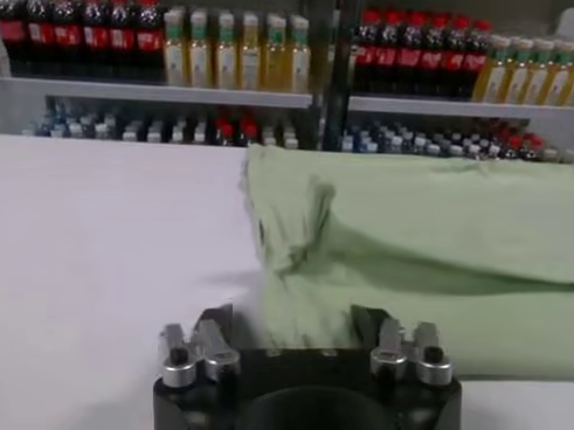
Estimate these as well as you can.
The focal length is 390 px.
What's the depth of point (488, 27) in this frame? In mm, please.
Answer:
1177 mm.
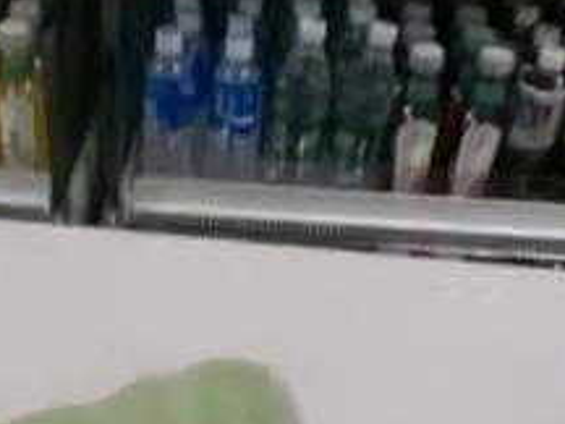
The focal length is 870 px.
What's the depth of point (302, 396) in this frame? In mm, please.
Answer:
237 mm.
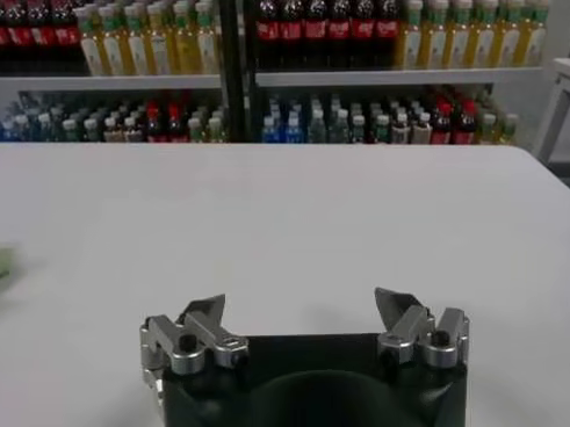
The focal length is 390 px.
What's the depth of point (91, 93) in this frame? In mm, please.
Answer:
1491 mm.
